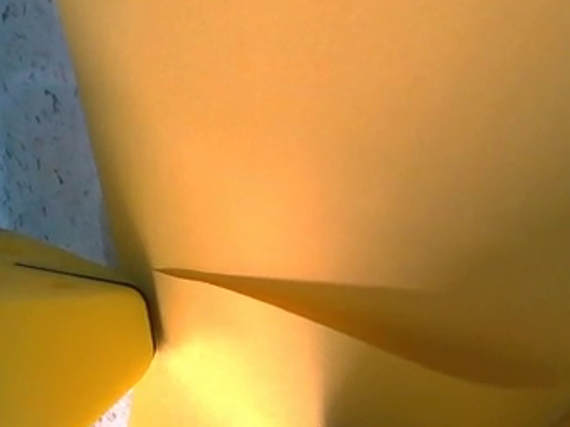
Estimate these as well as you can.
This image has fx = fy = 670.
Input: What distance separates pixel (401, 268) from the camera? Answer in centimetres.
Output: 7.7 cm.
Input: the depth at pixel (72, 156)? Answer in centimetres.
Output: 12.9 cm.
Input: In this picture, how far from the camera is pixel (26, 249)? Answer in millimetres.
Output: 121 mm.
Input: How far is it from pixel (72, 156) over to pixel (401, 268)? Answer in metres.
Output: 0.077 m.
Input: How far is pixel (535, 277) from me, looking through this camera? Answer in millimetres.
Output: 65 mm.
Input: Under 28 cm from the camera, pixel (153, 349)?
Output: Yep.
